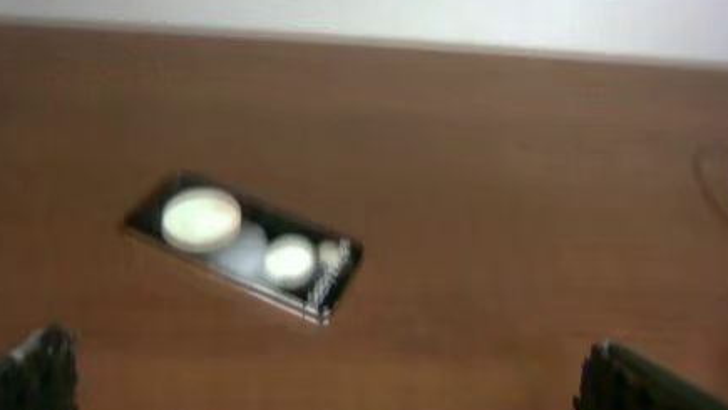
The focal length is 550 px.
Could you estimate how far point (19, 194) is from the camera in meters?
0.397

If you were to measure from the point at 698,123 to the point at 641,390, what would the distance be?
2.023 ft

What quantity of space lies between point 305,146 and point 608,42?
1.424ft

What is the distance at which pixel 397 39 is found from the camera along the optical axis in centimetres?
65.0

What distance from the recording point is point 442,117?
0.545m

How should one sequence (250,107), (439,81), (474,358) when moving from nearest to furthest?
(474,358), (250,107), (439,81)

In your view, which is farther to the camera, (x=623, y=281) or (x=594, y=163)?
(x=594, y=163)

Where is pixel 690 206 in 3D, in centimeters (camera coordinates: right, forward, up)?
(28.7, 49.0, -0.1)

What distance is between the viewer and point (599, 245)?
1.439ft

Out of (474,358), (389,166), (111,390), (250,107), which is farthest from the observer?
(250,107)

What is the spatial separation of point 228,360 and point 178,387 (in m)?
0.031

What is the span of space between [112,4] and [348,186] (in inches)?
14.55

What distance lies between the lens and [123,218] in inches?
15.48

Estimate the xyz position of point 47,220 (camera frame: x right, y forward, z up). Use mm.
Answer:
(-229, 383, -11)

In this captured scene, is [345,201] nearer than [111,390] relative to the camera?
No

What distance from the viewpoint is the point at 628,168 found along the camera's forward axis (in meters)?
0.521

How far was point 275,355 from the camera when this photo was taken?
0.331m

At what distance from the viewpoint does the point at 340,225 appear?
41.8 centimetres

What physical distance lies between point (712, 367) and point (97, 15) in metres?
0.661

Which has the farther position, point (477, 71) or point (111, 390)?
point (477, 71)

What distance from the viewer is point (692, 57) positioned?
2.314 feet

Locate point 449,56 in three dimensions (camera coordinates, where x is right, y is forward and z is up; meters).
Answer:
(0.101, 0.645, 0.178)

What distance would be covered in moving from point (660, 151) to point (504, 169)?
0.586 ft
